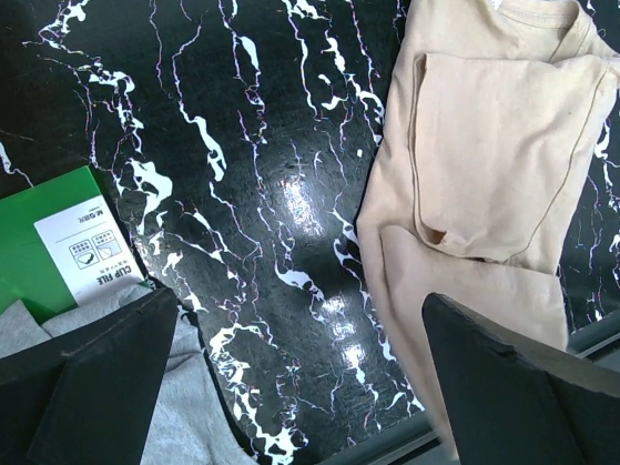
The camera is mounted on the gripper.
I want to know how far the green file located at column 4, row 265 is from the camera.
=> The depth is 31.0 cm.
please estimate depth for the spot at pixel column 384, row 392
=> 40.9 cm or so.
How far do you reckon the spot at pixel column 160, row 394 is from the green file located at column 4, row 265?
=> 14.9 cm or so.
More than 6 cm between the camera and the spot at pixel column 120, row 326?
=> yes
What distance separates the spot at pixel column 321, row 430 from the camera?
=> 39.5 cm from the camera.
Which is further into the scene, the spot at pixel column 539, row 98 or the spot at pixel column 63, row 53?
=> The spot at pixel column 539, row 98.
